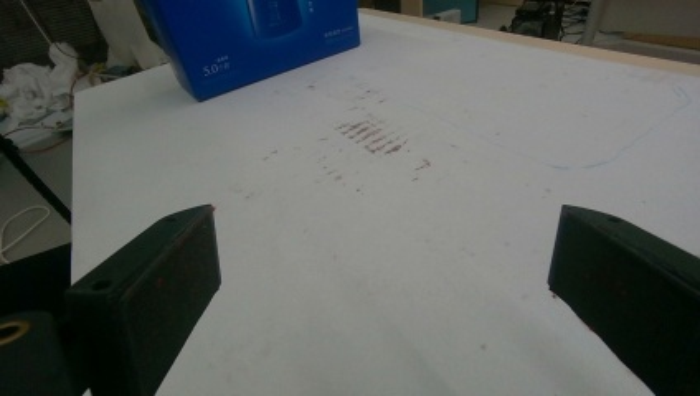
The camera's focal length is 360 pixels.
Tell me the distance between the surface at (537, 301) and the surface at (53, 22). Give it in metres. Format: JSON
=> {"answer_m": 3.44}
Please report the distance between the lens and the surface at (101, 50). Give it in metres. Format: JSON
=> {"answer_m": 2.71}
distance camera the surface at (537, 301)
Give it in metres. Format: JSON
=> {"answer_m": 0.16}
